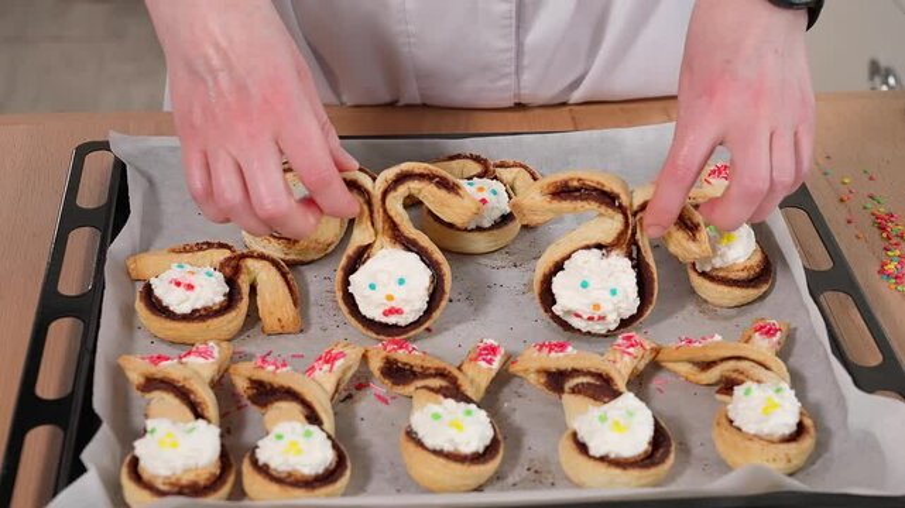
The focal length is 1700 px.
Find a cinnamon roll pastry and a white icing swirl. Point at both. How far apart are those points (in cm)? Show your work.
Cinnamon roll pastry: pixel (400, 253), depth ~ 95.3 cm
White icing swirl: pixel (596, 291), depth ~ 93.1 cm
Offset in the image plane ~ 11.0 cm
Depth offset = 95.3 - 93.1 = 2.2 cm
Distance = sqrt(offset in the image plane**2 + depth offset**2) = sqrt(11.0**2 + 2.2**2) = 11.2 cm
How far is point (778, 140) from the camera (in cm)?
88.1
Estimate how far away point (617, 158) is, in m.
1.063
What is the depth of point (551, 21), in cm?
105.7
